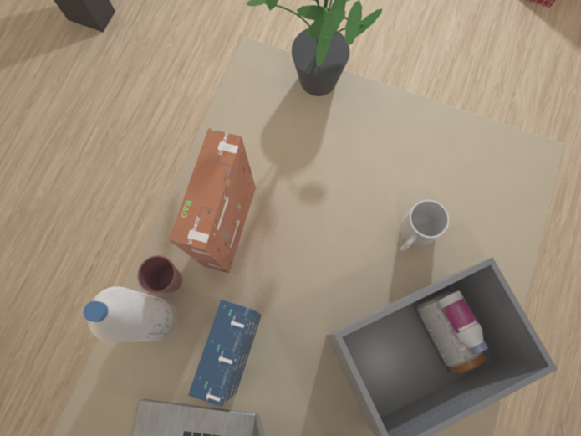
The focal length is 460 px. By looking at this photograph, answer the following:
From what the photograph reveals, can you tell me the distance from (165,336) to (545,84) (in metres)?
1.805

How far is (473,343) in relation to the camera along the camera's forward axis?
82.9 cm

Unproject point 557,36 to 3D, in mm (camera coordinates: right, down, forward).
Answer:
(1144, -780, 1949)

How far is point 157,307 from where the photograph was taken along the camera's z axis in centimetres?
84.3

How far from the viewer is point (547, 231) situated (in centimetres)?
173.6

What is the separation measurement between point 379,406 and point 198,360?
0.380 m

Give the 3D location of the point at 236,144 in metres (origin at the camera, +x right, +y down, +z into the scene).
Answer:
(-0.090, -0.124, 0.772)

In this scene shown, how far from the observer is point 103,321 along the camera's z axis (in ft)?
2.266

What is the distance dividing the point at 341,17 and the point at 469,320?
58.4 cm

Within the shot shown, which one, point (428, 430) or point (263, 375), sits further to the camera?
point (263, 375)

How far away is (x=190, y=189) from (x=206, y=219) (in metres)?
0.059

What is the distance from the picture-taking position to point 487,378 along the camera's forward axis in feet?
2.716

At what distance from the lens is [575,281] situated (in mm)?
1687

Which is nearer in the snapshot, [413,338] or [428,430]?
[428,430]

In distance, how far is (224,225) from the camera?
82.6 centimetres

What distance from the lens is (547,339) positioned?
5.370ft
